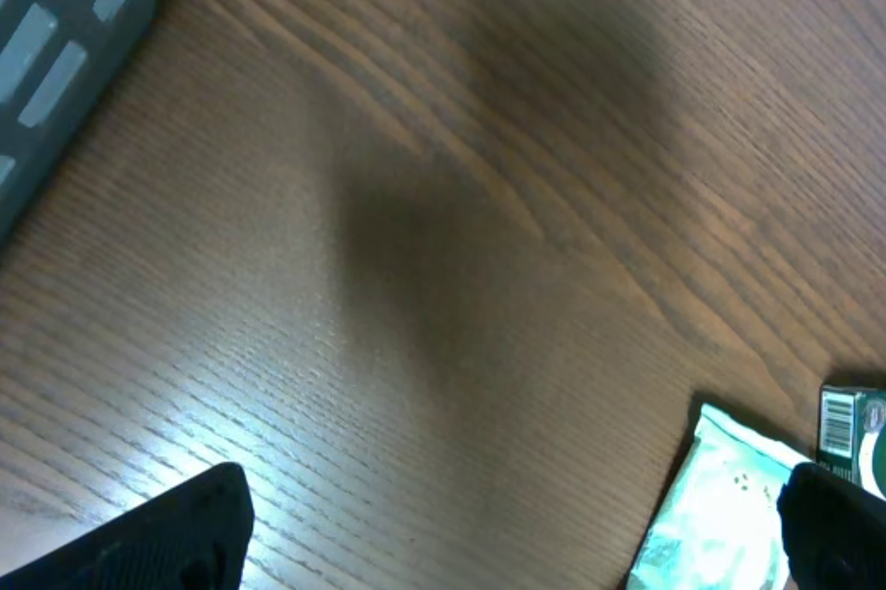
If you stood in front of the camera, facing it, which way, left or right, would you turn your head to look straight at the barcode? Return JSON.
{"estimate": "left"}
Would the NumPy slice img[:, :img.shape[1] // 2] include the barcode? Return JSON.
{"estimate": "no"}
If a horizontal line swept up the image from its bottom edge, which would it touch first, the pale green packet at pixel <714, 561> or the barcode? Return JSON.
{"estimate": "the pale green packet"}
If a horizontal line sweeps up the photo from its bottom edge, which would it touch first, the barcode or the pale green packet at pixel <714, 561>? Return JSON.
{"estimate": "the pale green packet"}
